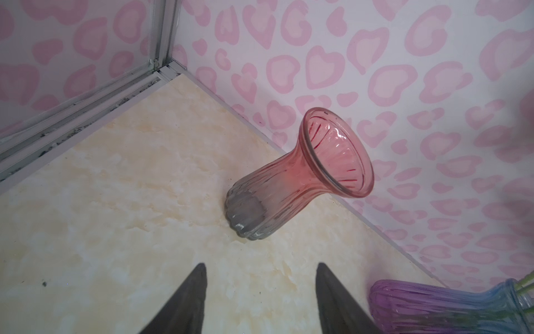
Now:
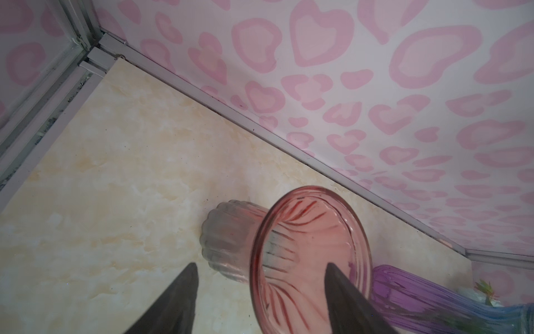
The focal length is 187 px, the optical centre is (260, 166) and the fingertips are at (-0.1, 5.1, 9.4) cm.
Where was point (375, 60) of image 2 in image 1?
[359, 85]
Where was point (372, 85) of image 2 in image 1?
[358, 103]
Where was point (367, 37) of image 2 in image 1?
[353, 70]
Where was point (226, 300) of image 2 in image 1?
[240, 270]
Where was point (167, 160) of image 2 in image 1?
[204, 142]
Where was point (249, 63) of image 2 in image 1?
[274, 86]
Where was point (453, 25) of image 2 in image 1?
[400, 64]
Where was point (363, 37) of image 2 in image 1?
[350, 69]
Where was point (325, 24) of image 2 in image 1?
[327, 60]
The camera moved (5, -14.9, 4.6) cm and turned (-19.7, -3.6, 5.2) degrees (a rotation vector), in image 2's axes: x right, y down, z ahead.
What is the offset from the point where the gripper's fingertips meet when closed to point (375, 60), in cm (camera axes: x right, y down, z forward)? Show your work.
Same point in image 1: (359, 85)
Lens distortion: small
Without the rotation = (359, 85) rotated by (19.7, 3.6, -5.2) degrees = (391, -29)
Disparity in y = -29 - 60 = -89 px
Pixels from centre = -29 - 166 = -195 px
Depth = (focal length * move down - pixels from centre * move ahead) / disparity = (187 * (-14.9) - (-195) * 4.6) / (-89) = (-2786.3 - (-897)) / (-89) = -1889.3 / (-89) = 21.2 cm
Right of the camera ≈ 13.2 cm
Down from the camera ≈ -11.2 cm
Offset = (right, down, depth) - fingertips = (13.2, -11.2, 21.2) - (-0.1, 5.1, 9.4) = (13.3, -16.3, 11.8) cm
Between the fingers? no
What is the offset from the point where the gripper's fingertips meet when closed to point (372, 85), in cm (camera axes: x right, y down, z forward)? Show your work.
Same point in image 1: (358, 103)
Lens distortion: small
Without the rotation = (358, 103) rotated by (19.7, 3.6, -5.2) degrees = (387, 1)
Disparity in y = 1 - 85 = -84 px
Pixels from centre = 1 - 166 = -165 px
Depth = (focal length * move down - pixels from centre * move ahead) / disparity = (187 * (-14.9) - (-165) * 4.6) / (-84) = (-2786.3 - (-759)) / (-84) = -2027.3 / (-84) = 24.1 cm
Right of the camera ≈ 14.5 cm
Down from the camera ≈ -9.9 cm
Offset = (right, down, depth) - fingertips = (14.5, -9.9, 24.1) - (-0.1, 5.1, 9.4) = (14.6, -15.0, 14.7) cm
Between the fingers? no
